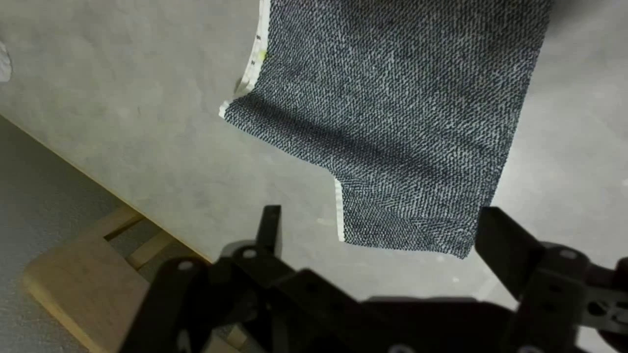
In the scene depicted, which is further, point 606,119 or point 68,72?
point 68,72

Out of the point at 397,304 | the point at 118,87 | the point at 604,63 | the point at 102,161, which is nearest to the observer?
the point at 397,304

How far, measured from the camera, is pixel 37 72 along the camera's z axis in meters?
0.53

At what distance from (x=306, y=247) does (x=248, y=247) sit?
0.34 m

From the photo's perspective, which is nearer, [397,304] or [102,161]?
[397,304]

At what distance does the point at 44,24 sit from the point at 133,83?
6.30 inches

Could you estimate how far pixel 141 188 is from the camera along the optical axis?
52.7 cm

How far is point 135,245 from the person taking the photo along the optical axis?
560mm

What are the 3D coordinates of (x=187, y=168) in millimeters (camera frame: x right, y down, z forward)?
(-170, -13, 479)

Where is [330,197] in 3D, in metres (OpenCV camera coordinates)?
(0.017, 0.021, 0.409)

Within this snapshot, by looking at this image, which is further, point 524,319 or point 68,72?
point 68,72

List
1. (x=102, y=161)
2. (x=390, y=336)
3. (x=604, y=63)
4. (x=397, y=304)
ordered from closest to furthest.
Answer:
(x=390, y=336), (x=397, y=304), (x=604, y=63), (x=102, y=161)

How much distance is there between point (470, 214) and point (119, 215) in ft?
1.61

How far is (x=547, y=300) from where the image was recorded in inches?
3.44

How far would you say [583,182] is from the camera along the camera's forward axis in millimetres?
297

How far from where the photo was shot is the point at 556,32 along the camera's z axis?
0.27 m

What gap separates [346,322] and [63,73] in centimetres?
58.6

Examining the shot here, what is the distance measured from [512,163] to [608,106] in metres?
0.08

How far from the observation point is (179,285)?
98 millimetres

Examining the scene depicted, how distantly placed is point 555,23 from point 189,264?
1.007 feet

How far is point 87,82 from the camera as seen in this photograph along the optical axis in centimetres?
49.4

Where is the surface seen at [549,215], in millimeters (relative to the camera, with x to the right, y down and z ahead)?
(205, 32, 315)

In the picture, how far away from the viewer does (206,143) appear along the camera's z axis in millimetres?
452
